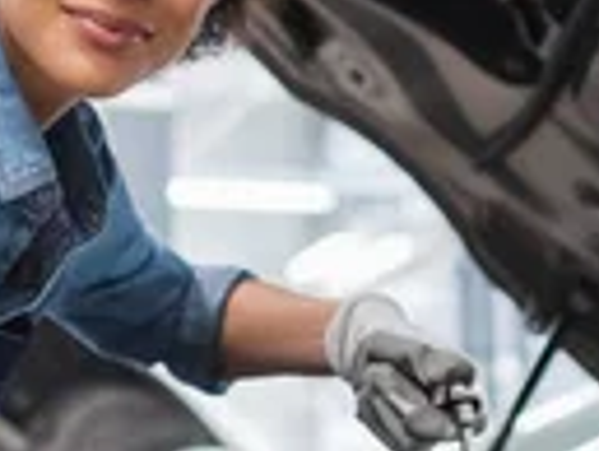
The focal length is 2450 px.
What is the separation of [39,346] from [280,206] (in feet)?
26.4

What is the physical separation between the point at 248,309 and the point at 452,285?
794 cm

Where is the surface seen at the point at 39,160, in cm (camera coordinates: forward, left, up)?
(152, 16, 4)

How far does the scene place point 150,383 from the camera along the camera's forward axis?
3.28 metres

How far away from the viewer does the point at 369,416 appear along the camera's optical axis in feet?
6.33

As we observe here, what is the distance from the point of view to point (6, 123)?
150 cm

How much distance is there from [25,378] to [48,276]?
1.77m

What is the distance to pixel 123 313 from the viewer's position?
194 centimetres

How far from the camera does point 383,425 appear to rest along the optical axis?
1917 millimetres

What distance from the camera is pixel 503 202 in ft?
8.53

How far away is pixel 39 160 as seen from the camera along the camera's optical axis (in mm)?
1516

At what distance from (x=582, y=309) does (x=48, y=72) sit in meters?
1.21

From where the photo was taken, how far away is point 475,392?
6.33ft

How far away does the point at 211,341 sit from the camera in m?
1.95

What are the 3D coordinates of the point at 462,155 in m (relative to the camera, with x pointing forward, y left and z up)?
(2.56, -0.17, 0.07)

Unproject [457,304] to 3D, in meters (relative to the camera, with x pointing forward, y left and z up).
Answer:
(9.54, -0.61, -0.31)
